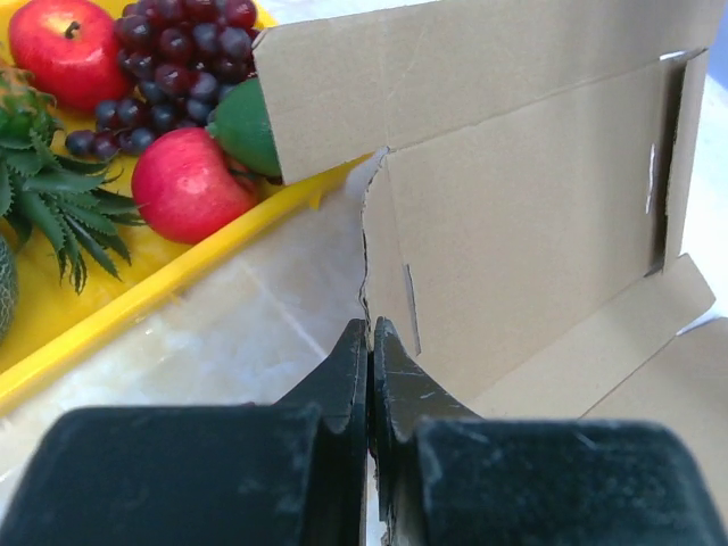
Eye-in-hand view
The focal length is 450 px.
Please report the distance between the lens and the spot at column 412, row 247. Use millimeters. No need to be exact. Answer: 230 mm
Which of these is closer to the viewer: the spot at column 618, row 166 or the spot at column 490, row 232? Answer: the spot at column 490, row 232
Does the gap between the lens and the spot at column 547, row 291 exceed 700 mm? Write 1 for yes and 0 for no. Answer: 0
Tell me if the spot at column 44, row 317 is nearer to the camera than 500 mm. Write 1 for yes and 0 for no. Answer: 1
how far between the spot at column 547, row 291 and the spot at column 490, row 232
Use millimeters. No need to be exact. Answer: 87 mm
